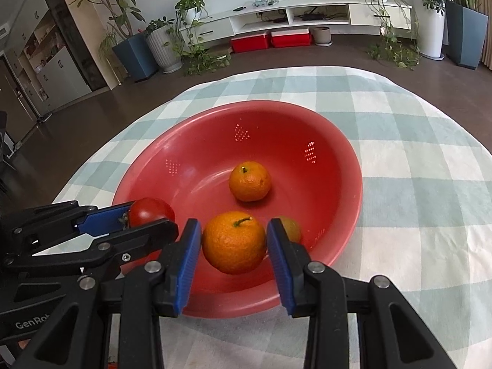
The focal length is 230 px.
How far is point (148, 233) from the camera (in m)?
0.120
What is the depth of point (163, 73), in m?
2.237
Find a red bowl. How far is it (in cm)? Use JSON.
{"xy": [310, 162], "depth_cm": 18.6}
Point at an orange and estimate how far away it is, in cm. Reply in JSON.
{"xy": [233, 238], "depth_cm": 11.3}
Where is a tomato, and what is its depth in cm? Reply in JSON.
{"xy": [145, 210], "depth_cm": 13.7}
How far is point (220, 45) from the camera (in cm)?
202.3
